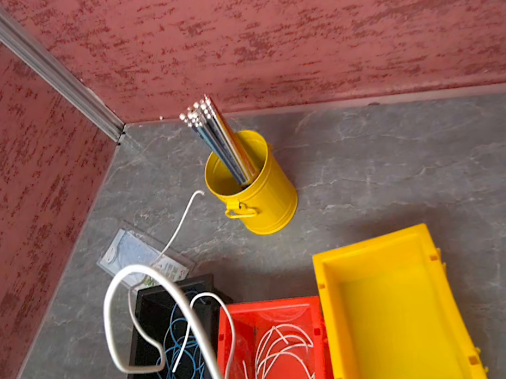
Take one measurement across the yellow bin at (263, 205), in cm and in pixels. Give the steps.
Physical size ≈ 8.3 cm
Edge pixels: (225, 203), (279, 167)
Size in pixels = √((279 - 225)² + (203 - 167)²) = 65 px
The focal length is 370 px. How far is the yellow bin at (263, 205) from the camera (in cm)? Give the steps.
Distance from the camera = focal length · physical size / size in pixels = 370 · 8.3 / 65 = 47.2 cm
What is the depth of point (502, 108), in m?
0.463
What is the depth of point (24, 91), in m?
0.717
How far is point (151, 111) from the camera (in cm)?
81.6
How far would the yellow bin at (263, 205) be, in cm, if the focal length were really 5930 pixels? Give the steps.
Distance from the camera = focal length · physical size / size in pixels = 5930 · 8.3 / 65 = 757.2 cm
